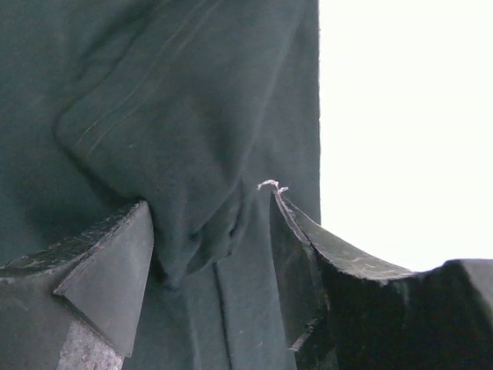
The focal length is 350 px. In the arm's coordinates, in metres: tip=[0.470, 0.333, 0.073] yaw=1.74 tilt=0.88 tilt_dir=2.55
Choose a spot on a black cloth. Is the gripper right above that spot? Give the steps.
Black cloth: pixel (106, 76)
Where the gripper would land: (174, 180)
Gap right in the picture ≈ -0.024 m
Gap up in the picture ≈ 0.051 m
Picture right, in the arm's axes = (cos(yaw), sin(yaw)) = (cos(1.74), sin(1.74)) = (-0.168, 0.986)
Picture up, in the arm's axes = (-sin(yaw), cos(yaw)) = (-0.986, -0.168)
Move = gap right * picture right + gap up * picture up = -0.024 * (-0.168, 0.986) + 0.051 * (-0.986, -0.168) = (-0.046, -0.032) m
New position = tip + move = (0.470, 0.333) + (-0.046, -0.032) = (0.424, 0.301) m
Length of the move = sqrt((-0.046)^2 + (-0.032)^2) = 0.056 m
Lined up (within 0.02 m)? 0.056 >= 0.02, so no
